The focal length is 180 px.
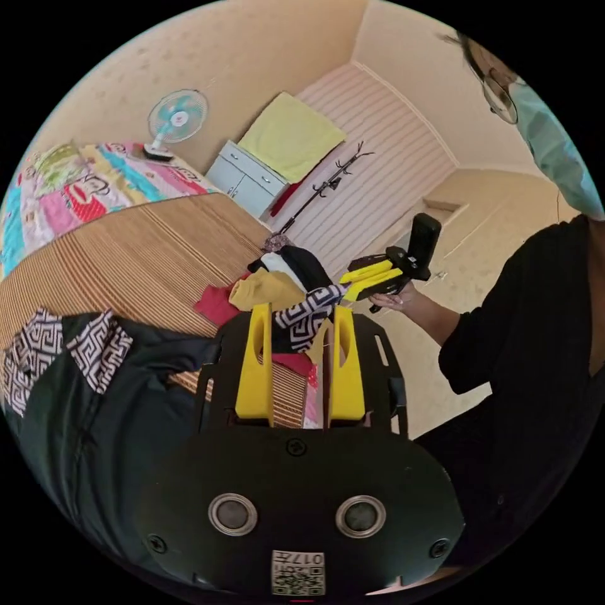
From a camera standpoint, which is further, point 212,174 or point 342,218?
point 342,218

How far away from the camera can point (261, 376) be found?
75 mm

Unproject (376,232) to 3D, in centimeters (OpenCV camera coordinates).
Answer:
(105.7, -115.7, 237.4)

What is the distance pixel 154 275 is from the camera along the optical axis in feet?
1.128

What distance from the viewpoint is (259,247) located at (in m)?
0.819

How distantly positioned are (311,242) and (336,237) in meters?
0.378

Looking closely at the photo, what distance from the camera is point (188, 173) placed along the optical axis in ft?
2.483

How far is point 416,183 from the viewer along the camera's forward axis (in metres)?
1.873

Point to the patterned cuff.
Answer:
(305, 315)

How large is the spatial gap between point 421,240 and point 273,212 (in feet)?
7.393

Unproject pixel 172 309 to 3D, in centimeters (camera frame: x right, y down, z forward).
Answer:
(-30.7, -0.3, 34.7)

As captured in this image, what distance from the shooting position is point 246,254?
2.306 ft

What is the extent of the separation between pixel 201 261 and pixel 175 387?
0.389 m

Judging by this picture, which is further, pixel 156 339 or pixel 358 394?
pixel 156 339

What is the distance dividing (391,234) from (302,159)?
1.644 metres

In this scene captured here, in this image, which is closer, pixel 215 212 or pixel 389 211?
pixel 215 212

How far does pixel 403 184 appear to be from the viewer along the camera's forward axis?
1915 millimetres

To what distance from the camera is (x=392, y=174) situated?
1.846 meters
